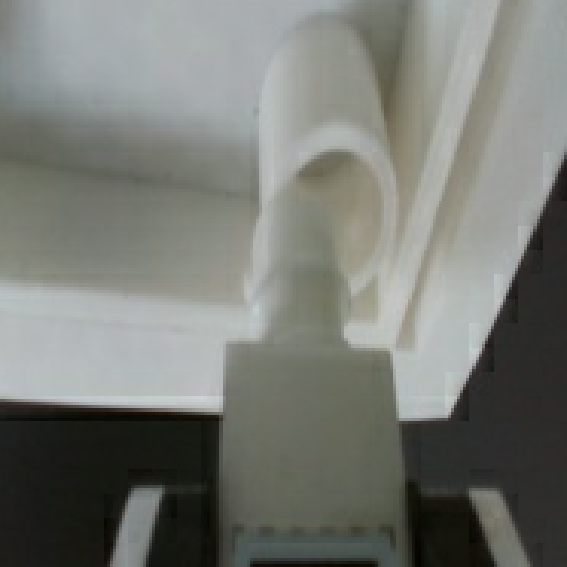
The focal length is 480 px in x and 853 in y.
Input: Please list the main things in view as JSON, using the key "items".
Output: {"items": ["large white piece with raised edges", "hollow white tube", "pale part with a squared body and a rounded end", "gripper parts", "dark background surface"]}
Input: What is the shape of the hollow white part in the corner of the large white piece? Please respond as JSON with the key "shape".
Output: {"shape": "cylindrical"}
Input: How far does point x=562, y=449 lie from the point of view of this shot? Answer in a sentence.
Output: Point x=562, y=449 has a depth from the camera of 22.2 centimeters.
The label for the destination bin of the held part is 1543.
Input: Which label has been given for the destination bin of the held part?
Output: The label given for the destination bin is 1543.
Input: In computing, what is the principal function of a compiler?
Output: A compiler translates source code written in a programming language into another form, typically machine code that a computer can execute.
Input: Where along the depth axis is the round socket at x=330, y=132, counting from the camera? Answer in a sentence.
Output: The depth of the round socket at x=330, y=132 is 10.4 centimeters.
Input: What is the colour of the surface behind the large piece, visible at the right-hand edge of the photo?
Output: Dark grey or black
